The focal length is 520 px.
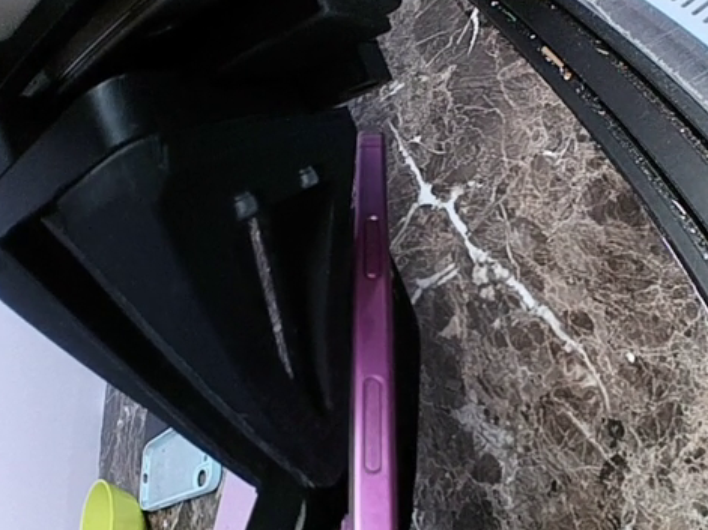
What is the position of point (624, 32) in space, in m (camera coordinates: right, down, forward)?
(0.166, -0.146, 0.267)

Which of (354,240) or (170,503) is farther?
(170,503)

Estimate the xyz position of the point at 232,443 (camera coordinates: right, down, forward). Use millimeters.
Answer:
(-25, 37, 100)

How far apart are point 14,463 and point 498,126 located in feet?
2.32

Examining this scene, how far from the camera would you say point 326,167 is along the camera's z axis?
0.348 ft

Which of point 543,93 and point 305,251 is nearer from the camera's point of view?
point 305,251

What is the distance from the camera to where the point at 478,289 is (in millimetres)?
285

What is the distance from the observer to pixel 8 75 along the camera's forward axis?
0.206ft

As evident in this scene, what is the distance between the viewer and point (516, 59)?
1.098 feet

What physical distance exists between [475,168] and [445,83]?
0.10 metres

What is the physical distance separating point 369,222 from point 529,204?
0.635 feet

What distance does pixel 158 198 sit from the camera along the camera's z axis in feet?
0.21

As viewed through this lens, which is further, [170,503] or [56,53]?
[170,503]

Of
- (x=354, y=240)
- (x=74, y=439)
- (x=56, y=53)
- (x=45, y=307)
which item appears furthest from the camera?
(x=74, y=439)

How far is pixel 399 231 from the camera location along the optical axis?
35.4cm

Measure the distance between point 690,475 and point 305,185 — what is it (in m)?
0.18

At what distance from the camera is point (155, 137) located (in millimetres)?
64

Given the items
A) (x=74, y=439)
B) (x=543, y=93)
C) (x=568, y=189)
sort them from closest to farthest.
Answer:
(x=568, y=189)
(x=543, y=93)
(x=74, y=439)

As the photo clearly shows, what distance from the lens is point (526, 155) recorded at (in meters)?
0.30

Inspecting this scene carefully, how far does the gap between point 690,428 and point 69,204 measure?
0.22 m

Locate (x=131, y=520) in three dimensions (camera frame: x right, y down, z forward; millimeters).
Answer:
(-219, 247, 429)

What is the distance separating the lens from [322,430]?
100 millimetres

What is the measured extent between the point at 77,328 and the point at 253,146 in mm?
46
